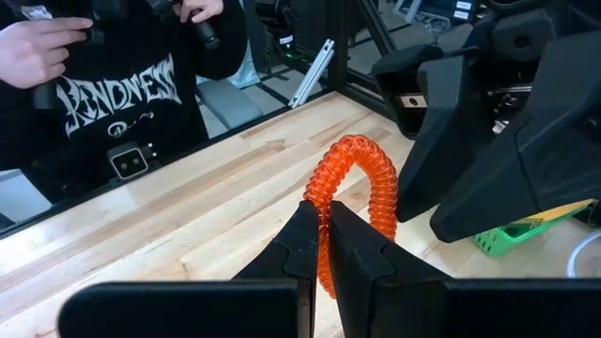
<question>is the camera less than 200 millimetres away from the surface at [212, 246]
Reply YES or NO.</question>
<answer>NO</answer>
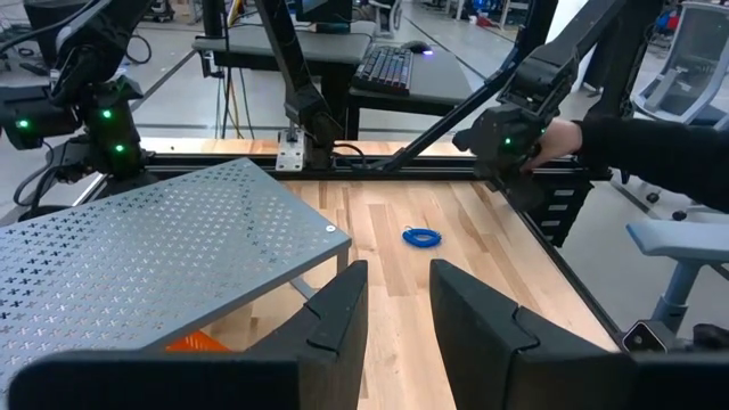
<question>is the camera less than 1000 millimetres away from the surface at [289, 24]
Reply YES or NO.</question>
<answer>YES</answer>
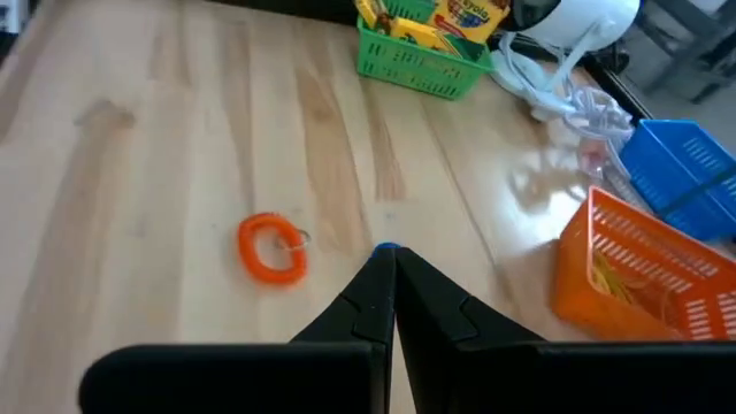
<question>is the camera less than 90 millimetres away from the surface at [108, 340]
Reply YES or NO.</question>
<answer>NO</answer>
